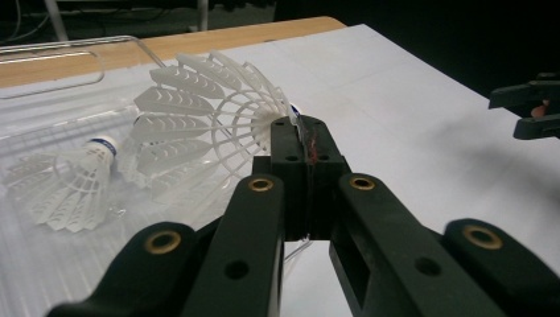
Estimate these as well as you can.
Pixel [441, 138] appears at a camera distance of 41 cm.
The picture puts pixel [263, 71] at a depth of 43 cm.
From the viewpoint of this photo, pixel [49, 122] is 28 cm away.
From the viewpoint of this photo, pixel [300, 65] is 47 cm away.
